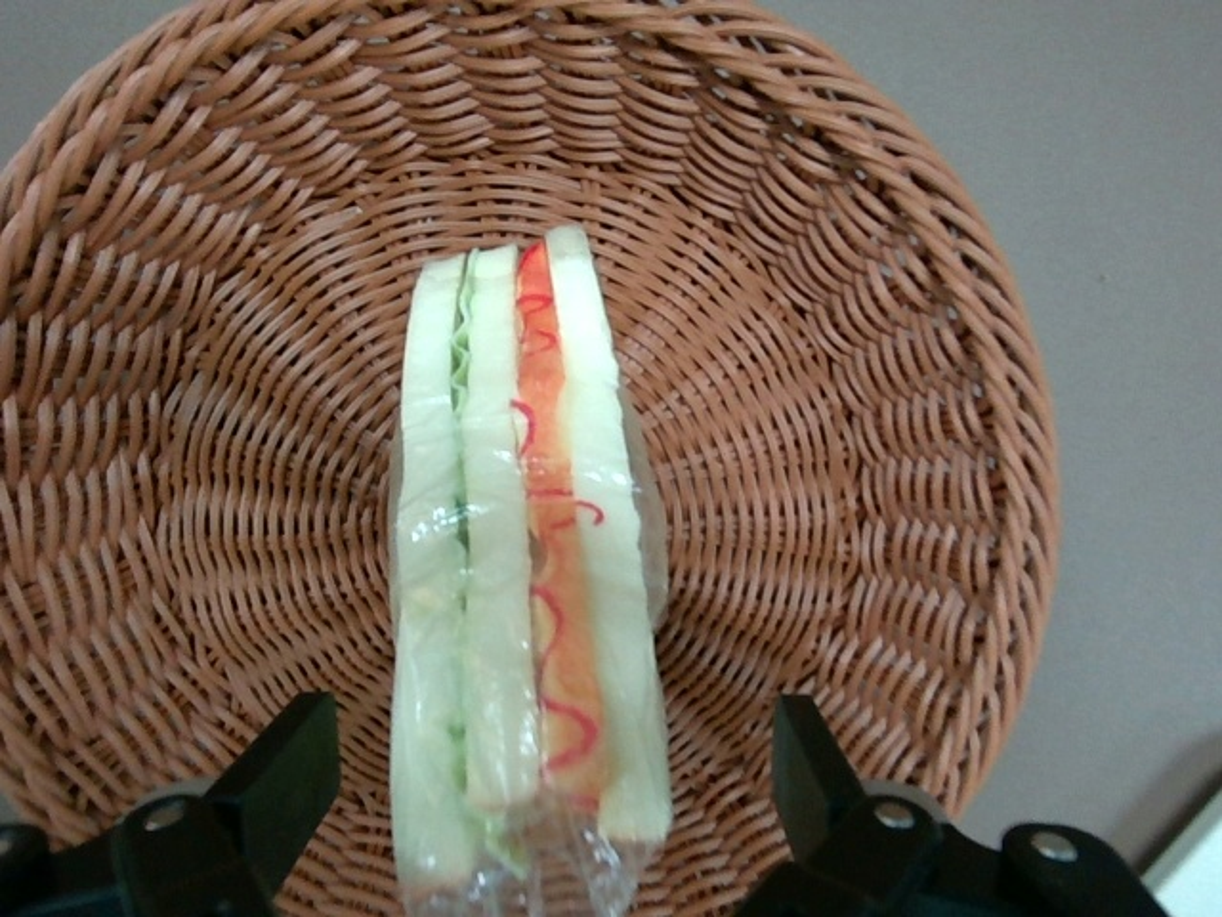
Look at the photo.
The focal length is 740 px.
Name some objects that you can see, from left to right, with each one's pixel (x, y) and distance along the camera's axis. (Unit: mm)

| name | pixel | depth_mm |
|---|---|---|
| brown wicker basket | [212, 249] | 208 |
| wrapped sandwich | [529, 732] | 125 |

